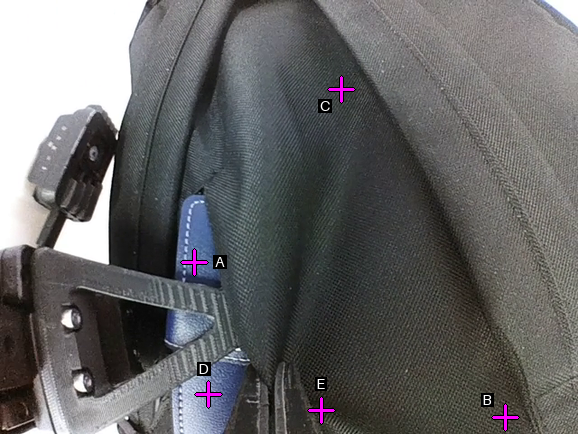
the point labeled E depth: 3.8 inches
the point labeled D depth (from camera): 4.2 inches
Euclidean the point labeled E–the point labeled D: 1.7 inches
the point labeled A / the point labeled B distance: 5.3 inches
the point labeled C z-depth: 4.8 inches
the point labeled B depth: 3.0 inches
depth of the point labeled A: 4.6 inches
